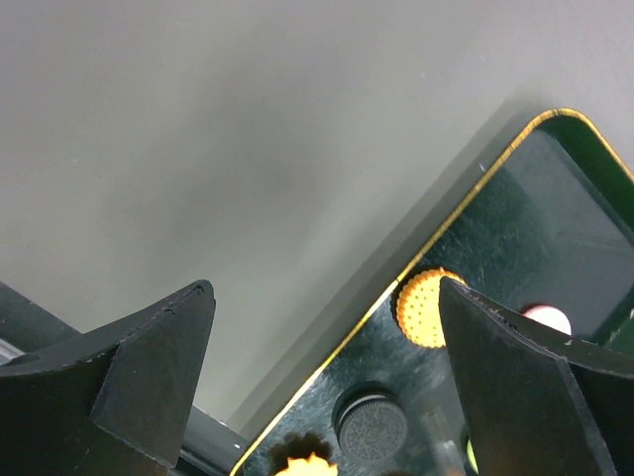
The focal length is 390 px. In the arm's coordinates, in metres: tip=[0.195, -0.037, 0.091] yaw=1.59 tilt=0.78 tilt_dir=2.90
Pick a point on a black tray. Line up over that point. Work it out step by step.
Black tray: pixel (540, 232)
Spot straight below the gripper: (293, 254)
Gap right in the picture ≈ 0.165 m
Gap up in the picture ≈ 0.008 m
Picture right, in the arm's axes = (cos(yaw), sin(yaw)) = (cos(1.59), sin(1.59)) = (-0.019, 1.000)
Picture up, in the arm's axes = (-sin(yaw), cos(yaw)) = (-1.000, -0.019)
Move = gap right × picture right + gap up × picture up = 0.165 × (-0.019, 1.000) + 0.008 × (-1.000, -0.019) = (-0.011, 0.165) m
Target = tip + move = (0.195, -0.037) + (-0.011, 0.165) = (0.184, 0.128) m
Distance to move = √((-0.011)² + 0.165²) = 0.165 m
Lined up before moving (within 0.02 m)? 0.165 ≥ 0.02, so no
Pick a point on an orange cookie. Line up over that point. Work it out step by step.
Orange cookie: pixel (417, 304)
Spot straight below the gripper: (293, 254)
Gap right in the picture ≈ 0.072 m
Gap up in the picture ≈ -0.031 m
Picture right, in the arm's axes = (cos(yaw), sin(yaw)) = (cos(1.59), sin(1.59)) = (-0.019, 1.000)
Picture up, in the arm's axes = (-sin(yaw), cos(yaw)) = (-1.000, -0.019)
Move = gap right × picture right + gap up × picture up = 0.072 × (-0.019, 1.000) + (-0.031) × (-1.000, -0.019) = (0.030, 0.073) m
Target = tip + move = (0.195, -0.037) + (0.030, 0.073) = (0.225, 0.036) m
Distance to move = √(0.030² + 0.073²) = 0.079 m
Lined up before moving (within 0.02 m)? 0.079 ≥ 0.02, so no
